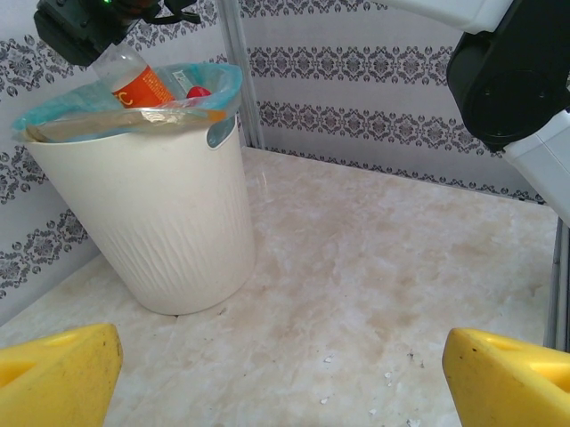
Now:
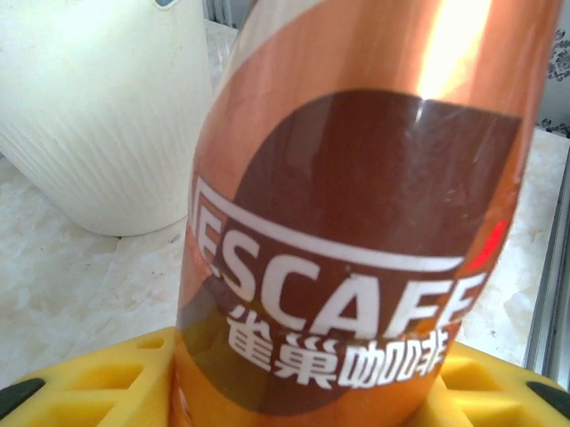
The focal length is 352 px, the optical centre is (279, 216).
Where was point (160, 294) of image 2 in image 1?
[211, 356]
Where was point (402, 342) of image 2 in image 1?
moved
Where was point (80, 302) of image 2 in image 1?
[148, 365]
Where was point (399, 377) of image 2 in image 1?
moved
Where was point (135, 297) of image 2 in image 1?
[191, 359]
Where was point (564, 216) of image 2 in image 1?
[560, 272]
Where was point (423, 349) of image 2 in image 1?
moved
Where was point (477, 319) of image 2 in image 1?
hidden
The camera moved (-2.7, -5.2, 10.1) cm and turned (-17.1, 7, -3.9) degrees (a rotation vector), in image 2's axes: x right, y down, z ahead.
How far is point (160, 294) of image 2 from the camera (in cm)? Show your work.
Match in image 1: (211, 356)
Lens distortion: small
Corrected for the turn = (211, 356) rotated by (17.1, -7, 3.9) degrees = (165, 241)
Shift in y = 241 - 294 = -53 px
Pixels from centre = 241 - 216 = 25 px
Depth = (focal length × move down - pixels from centre × move ahead) / shift = (352 × (-5.2) - 25 × 10.1) / (-53) = (-1830.4 - 252.5) / (-53) = -2082.9 / (-53) = 39.3 cm
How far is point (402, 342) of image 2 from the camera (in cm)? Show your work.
Match in image 1: it moved, so can't triangulate
Depth by eye ≈ 5.2 cm
